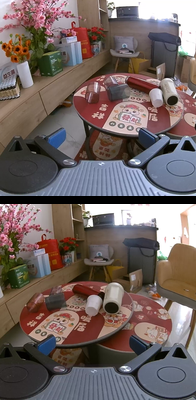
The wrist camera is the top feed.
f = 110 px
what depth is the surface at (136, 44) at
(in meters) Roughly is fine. Roughly 1.78 m
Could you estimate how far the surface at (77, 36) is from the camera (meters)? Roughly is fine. Roughly 1.17 m
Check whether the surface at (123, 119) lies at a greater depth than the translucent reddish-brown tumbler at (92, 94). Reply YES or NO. NO
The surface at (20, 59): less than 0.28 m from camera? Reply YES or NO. NO
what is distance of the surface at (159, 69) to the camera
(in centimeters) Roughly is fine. Roughly 143 cm
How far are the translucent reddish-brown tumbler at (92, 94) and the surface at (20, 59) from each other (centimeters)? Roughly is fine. Roughly 67 cm
